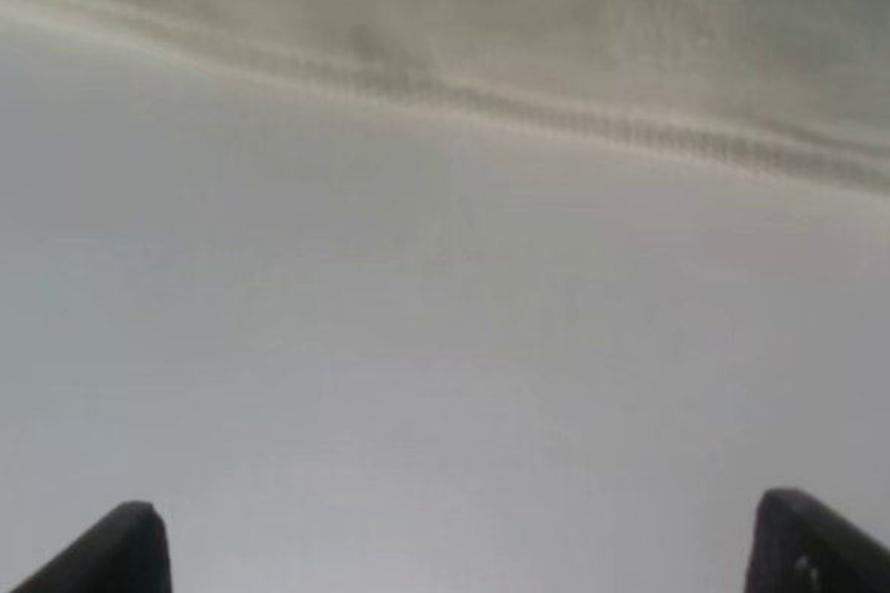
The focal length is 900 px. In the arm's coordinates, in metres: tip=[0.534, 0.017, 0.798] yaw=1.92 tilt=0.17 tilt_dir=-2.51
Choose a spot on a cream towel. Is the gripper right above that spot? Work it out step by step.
Cream towel: at (747, 57)
Where the gripper would land: (451, 387)
Gap right in the image ~ 0.051 m
Gap up in the image ~ 0.063 m
Image right, in the arm's axes = (cos(yaw), sin(yaw)) = (cos(1.92), sin(1.92)) = (-0.342, 0.940)
Image up, in the arm's axes = (-sin(yaw), cos(yaw)) = (-0.940, -0.342)
Move = gap right * image right + gap up * image up = 0.051 * (-0.342, 0.940) + 0.063 * (-0.940, -0.342) = (-0.077, 0.026) m
New position = tip + move = (0.534, 0.017) + (-0.077, 0.026) = (0.457, 0.043) m
Length of the move = sqrt((-0.077)**2 + 0.026**2) = 0.081 m
Lined up (within 0.02 m)? 0.081 >= 0.02, so no
